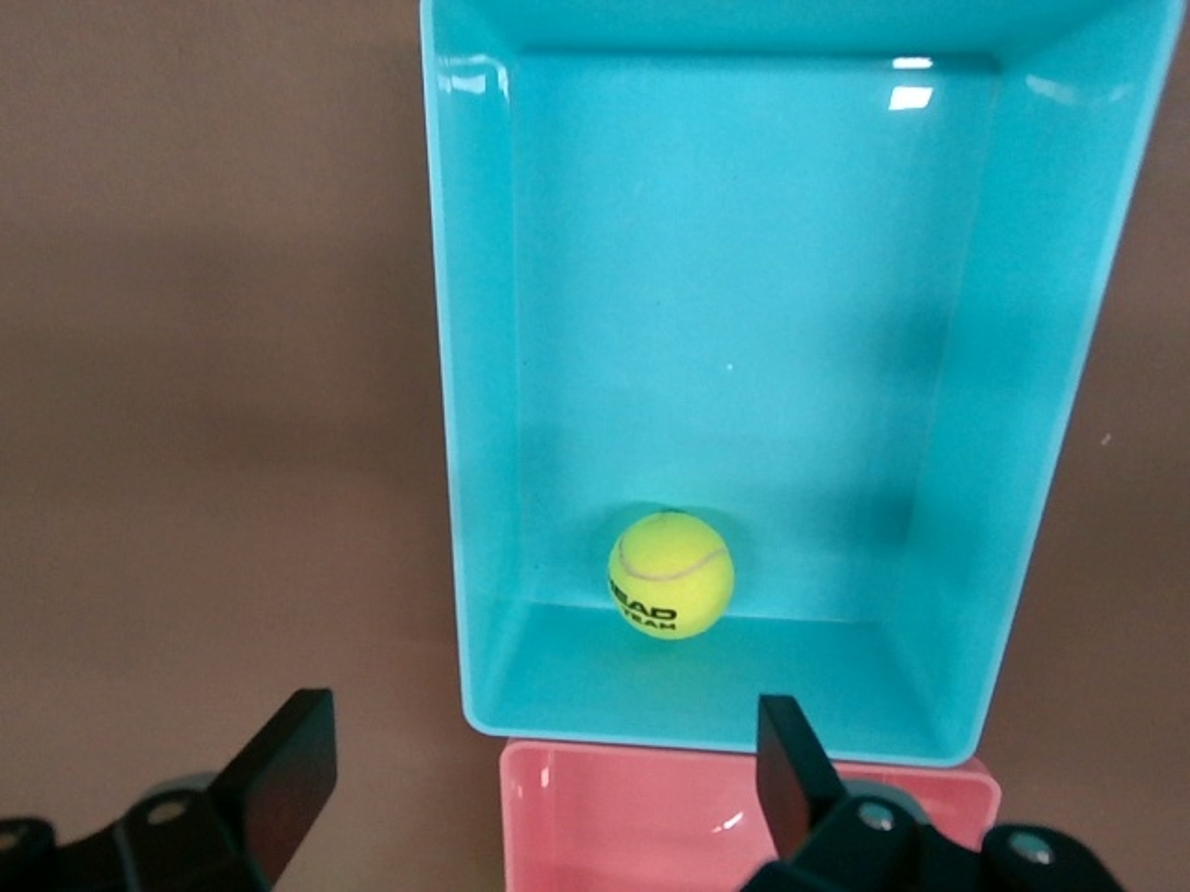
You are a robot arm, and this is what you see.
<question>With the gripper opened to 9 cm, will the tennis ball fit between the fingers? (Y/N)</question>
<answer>Y</answer>
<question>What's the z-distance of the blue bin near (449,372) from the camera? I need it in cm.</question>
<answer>~28.7 cm</answer>
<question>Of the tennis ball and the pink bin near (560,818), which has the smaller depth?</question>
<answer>The tennis ball</answer>
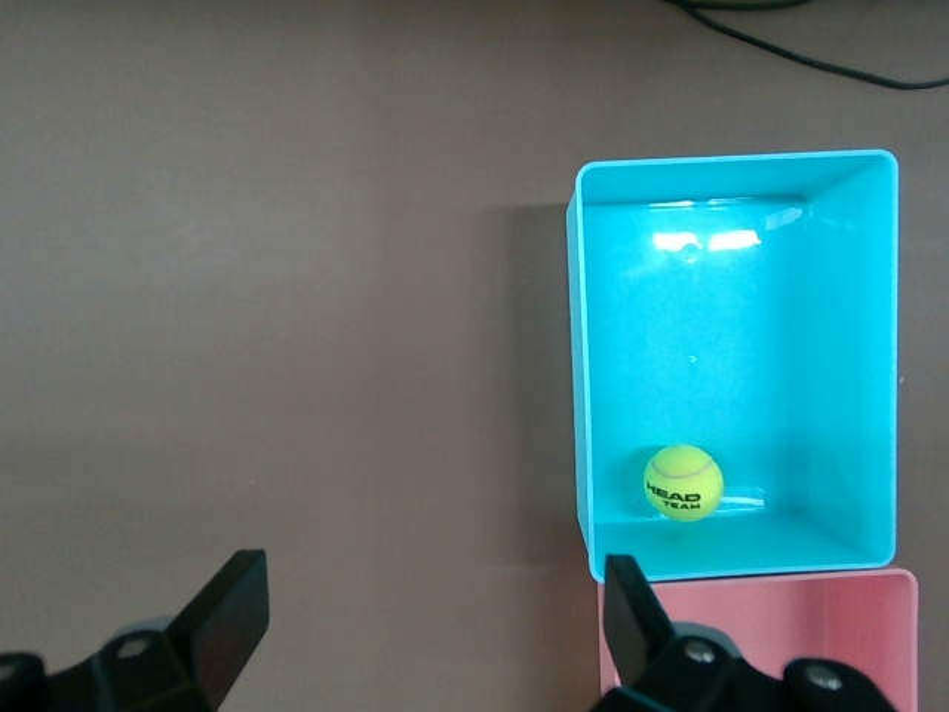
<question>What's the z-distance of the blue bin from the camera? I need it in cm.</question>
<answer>~45.7 cm</answer>
